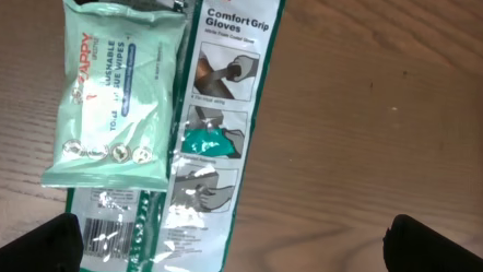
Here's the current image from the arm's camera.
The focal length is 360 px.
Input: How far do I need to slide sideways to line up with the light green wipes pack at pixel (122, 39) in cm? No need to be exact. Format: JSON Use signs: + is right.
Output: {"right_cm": -7}
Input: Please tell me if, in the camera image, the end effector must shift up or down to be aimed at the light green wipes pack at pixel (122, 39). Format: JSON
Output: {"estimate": "up"}
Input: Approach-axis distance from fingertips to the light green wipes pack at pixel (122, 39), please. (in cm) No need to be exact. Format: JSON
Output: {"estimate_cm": 15}
